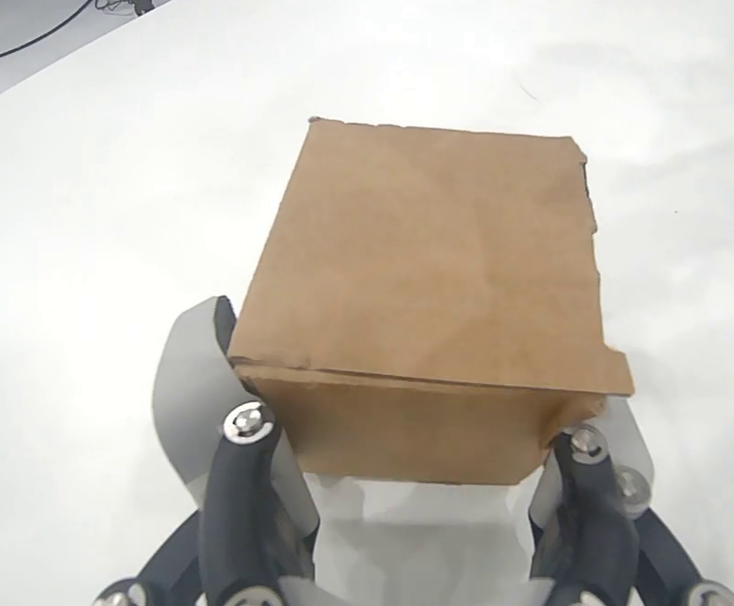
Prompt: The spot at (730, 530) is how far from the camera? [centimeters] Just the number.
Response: 12.9

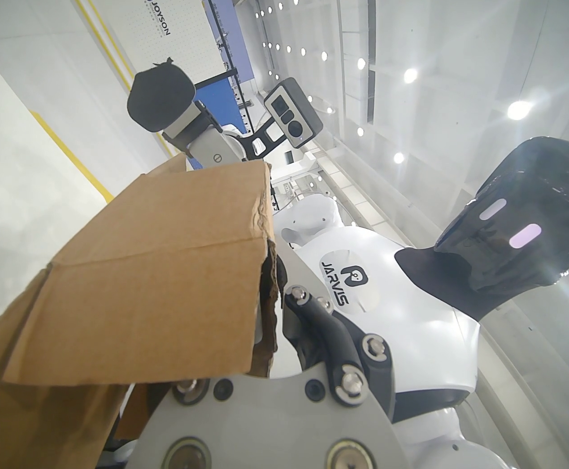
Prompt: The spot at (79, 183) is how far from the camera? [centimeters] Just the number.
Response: 50.2

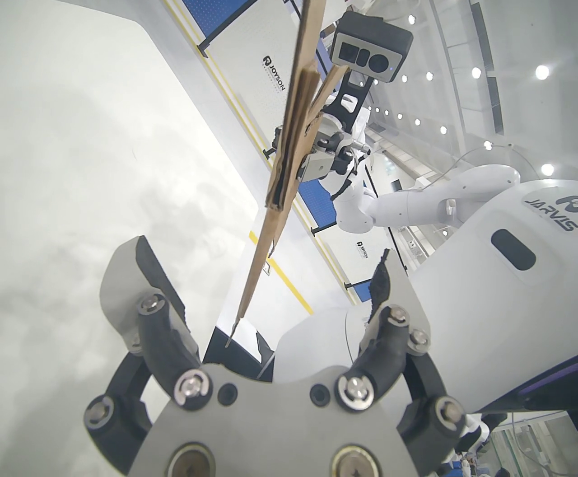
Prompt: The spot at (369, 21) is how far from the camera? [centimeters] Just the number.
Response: 17.7

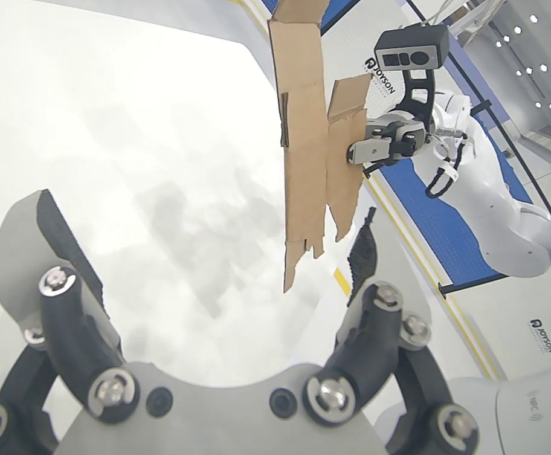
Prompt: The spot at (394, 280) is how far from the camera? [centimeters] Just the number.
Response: 10.1

